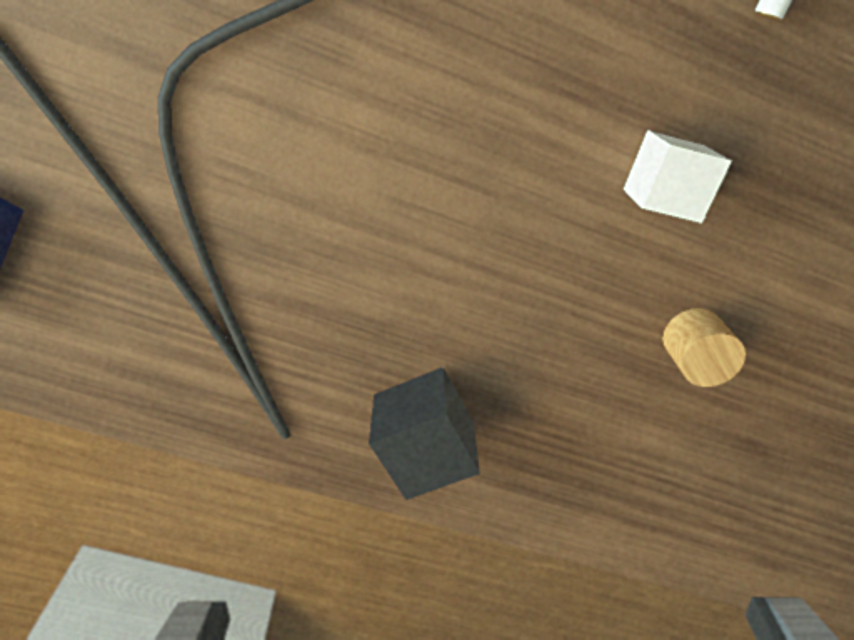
1. offset fingertips→the block at <676, 177>, gripper frame, all three axes
Options: left: 91 millimetres, down: 24 millimetres, forward: 178 millimetres | right: 91 millimetres, down: 24 millimetres, forward: 178 millimetres | left: 91 millimetres, up: 24 millimetres, forward: 178 millimetres | right: 91 millimetres, up: 24 millimetres, forward: 178 millimetres
right: 91 millimetres, up: 24 millimetres, forward: 178 millimetres
2. offset fingertips→the spot at pixel <322, 180>, gripper frame, all three axes
Options: left: 57 millimetres, up: 15 millimetres, forward: 203 millimetres | right: 57 millimetres, up: 15 millimetres, forward: 203 millimetres
left: 57 millimetres, up: 15 millimetres, forward: 203 millimetres
3. Please say if the cylinder is on the left or right of the tool.
Options: right | left
right
